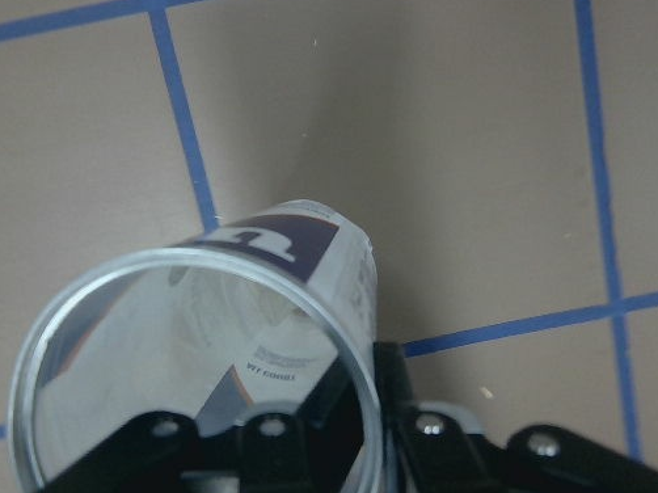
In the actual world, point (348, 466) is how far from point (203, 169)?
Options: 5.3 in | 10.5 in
10.5 in
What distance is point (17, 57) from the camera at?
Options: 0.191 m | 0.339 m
0.339 m
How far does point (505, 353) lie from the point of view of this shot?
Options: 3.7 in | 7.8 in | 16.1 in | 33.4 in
16.1 in
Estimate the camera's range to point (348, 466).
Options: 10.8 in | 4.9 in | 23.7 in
4.9 in
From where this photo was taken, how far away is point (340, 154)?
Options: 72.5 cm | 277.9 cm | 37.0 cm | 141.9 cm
37.0 cm
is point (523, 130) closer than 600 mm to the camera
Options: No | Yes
Yes
